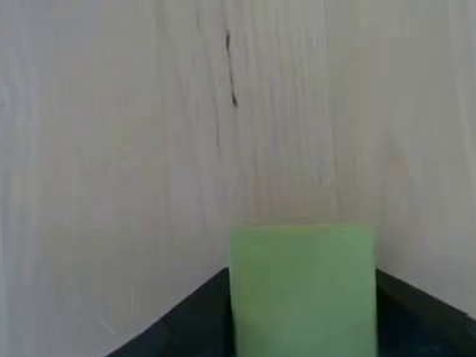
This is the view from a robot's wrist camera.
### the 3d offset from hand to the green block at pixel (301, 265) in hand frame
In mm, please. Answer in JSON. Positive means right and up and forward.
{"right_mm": -5, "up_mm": 19, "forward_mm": -25}

